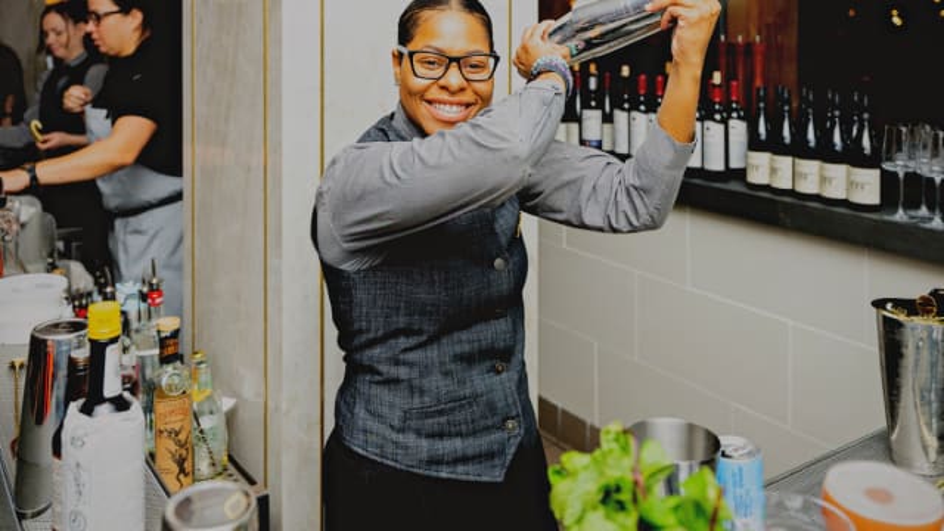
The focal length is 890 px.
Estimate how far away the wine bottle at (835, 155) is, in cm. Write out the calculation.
Opposite edges: (834, 92), (834, 204)
Physical span ~ 30.1 cm
Apparent span = 204 - 92 = 112 px
Distance = focal length * physical span / apparent span = 890 * 30.1 / 112 = 239.2 cm
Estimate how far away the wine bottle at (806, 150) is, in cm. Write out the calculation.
Opposite edges: (806, 89), (806, 198)
Physical span ~ 30.0 cm
Apparent span = 198 - 89 = 109 px
Distance = focal length * physical span / apparent span = 890 * 30.0 / 109 = 245.0 cm
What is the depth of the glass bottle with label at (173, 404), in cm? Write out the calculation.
Opposite edges: (173, 316), (173, 493)
Physical span ~ 32.7 cm
Apparent span = 493 - 316 = 177 px
Distance = focal length * physical span / apparent span = 890 * 32.7 / 177 = 164.4 cm
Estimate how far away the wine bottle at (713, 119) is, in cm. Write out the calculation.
Opposite edges: (715, 71), (714, 179)
Physical span ~ 33.4 cm
Apparent span = sqrt((715 - 714)**2 + (179 - 71)**2) = 108 px
Distance = focal length * physical span / apparent span = 890 * 33.4 / 108 = 275.2 cm
